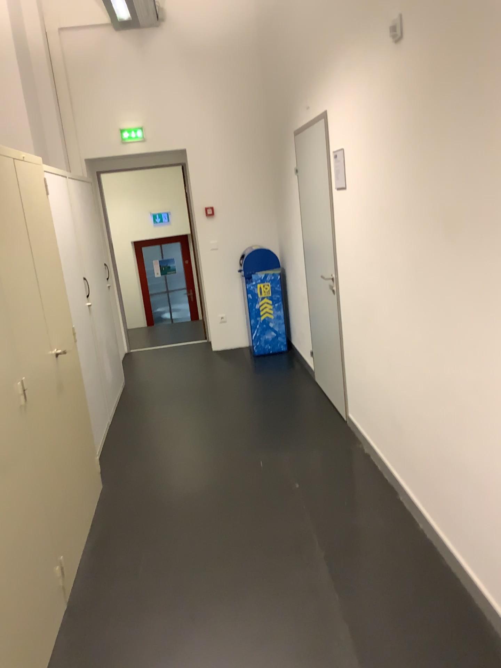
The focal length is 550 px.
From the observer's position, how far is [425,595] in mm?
2182

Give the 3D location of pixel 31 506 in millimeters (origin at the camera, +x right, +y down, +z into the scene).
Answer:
(-826, 680, 2098)

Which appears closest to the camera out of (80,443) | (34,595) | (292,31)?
(34,595)

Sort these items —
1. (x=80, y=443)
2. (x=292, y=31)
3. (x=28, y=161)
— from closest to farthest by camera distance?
(x=28, y=161) < (x=80, y=443) < (x=292, y=31)

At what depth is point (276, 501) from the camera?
297cm

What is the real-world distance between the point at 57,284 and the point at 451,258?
1.89 m

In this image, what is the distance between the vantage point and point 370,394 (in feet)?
10.3

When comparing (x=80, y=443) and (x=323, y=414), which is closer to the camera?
(x=80, y=443)

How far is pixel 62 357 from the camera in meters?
2.77

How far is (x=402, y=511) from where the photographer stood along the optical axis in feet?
8.98

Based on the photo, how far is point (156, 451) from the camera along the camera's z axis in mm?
3689

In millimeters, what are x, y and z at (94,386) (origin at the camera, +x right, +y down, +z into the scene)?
(-1098, 421, 3914)

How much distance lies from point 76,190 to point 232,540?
2.90 meters

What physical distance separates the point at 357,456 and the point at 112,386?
2.21 metres

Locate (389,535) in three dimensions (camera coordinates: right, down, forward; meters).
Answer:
(0.65, 0.97, 2.58)

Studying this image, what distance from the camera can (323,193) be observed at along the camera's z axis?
144 inches

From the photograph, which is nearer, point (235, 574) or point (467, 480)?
point (467, 480)

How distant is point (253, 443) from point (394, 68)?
241cm

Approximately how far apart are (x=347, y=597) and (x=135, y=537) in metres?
1.10

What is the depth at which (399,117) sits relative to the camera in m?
2.22

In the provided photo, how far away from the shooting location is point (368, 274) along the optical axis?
2904 mm

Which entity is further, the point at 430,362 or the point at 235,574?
the point at 235,574

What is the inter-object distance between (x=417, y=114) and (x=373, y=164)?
565 millimetres
